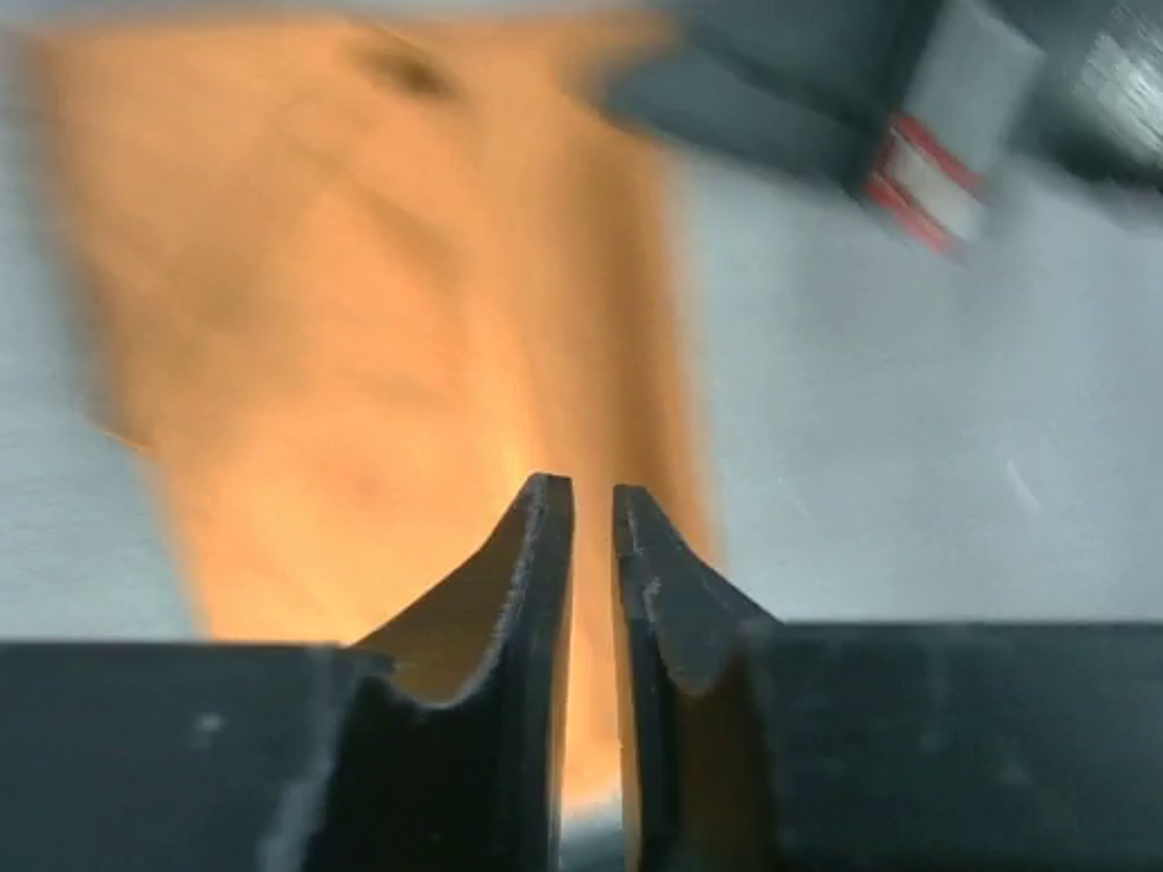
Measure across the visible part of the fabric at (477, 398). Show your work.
Real span ≈ 15.6 cm
Endpoints: (115, 430), (678, 381)
Span in the image = sqrt((678 - 115)^2 + (430 - 381)^2) = 565 px
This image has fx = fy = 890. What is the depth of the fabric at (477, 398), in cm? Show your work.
Distance = focal length * real span / span in the image = 890 * 15.6 / 565 = 24.6 cm
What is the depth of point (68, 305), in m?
0.208
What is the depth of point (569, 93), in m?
0.244
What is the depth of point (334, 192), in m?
0.226
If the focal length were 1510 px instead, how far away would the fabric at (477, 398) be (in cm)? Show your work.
Distance = focal length * real span / span in the image = 1510 * 15.6 / 565 = 41.7 cm
